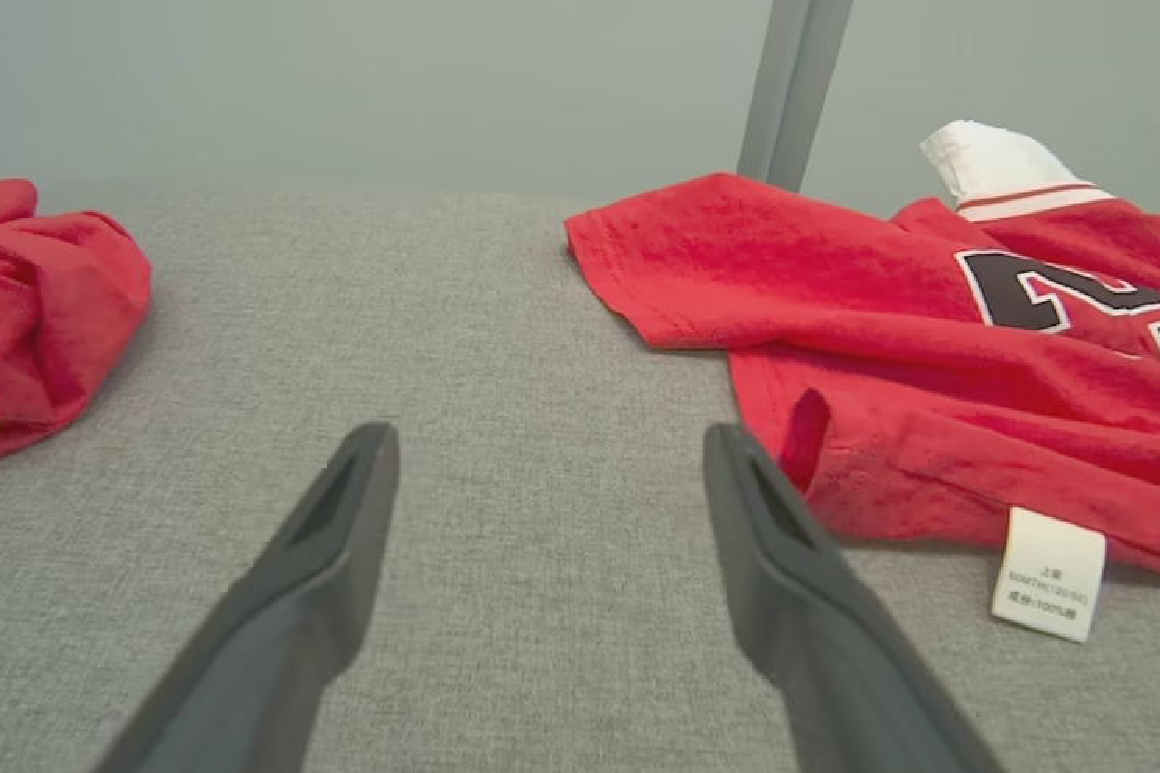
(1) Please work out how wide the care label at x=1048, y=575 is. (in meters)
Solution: About 0.027 meters.
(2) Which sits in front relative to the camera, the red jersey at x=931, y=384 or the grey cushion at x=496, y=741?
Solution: The grey cushion.
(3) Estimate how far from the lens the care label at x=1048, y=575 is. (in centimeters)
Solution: About 20.4 centimeters.
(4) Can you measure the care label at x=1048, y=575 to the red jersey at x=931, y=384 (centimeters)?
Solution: About 9.1 centimeters.
